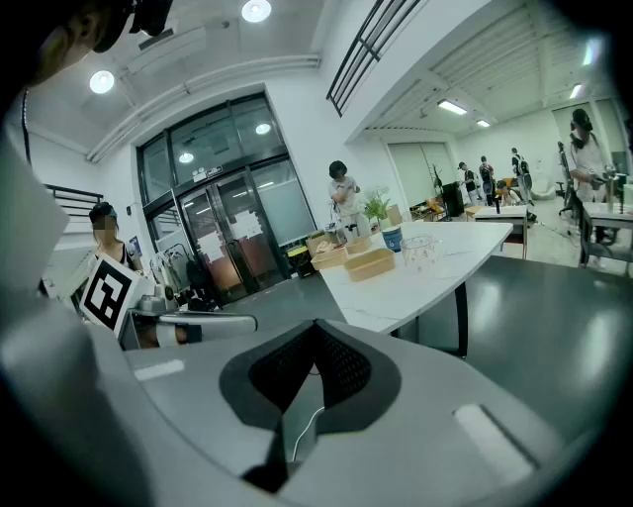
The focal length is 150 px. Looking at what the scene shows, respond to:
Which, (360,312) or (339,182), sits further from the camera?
(339,182)

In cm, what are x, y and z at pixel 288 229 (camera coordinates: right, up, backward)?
(-61.0, 38.6, -313.0)

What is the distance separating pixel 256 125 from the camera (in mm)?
2670

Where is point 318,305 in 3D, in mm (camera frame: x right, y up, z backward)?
(24, -754, -1870)

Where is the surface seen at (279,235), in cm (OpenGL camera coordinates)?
(-79.4, 25.8, -309.7)

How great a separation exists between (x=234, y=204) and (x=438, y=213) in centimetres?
511.3

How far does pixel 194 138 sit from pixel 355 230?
4007 millimetres

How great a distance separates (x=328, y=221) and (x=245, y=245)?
1.806m

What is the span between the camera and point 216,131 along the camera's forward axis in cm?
246.4

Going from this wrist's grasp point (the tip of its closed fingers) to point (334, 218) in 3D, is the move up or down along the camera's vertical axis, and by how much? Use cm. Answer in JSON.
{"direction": "up", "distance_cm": 58.9}

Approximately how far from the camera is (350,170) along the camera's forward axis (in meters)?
3.095

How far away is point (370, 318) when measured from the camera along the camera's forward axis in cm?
28.9

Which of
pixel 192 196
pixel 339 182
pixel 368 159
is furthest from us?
pixel 368 159

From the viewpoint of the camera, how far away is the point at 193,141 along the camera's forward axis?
236.3 cm

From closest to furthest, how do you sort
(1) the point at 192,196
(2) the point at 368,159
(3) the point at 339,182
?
1. (3) the point at 339,182
2. (1) the point at 192,196
3. (2) the point at 368,159

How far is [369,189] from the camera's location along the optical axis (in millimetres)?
587

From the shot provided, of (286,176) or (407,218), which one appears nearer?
(286,176)

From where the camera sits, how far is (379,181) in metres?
3.306

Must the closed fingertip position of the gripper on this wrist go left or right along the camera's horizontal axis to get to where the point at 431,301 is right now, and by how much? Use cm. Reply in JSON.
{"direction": "right", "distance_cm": 24.6}

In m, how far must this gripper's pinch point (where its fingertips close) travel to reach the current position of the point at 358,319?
0.239

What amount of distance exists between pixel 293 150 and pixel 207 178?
1.874 meters

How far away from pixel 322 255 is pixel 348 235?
138.9 cm

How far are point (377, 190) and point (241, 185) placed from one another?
3067 millimetres

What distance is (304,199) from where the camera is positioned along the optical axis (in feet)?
10.323

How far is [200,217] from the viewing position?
264.1 centimetres

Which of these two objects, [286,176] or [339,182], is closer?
[339,182]

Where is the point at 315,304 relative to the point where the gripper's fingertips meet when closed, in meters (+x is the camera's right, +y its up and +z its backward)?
(-0.021, -0.711, -1.825)
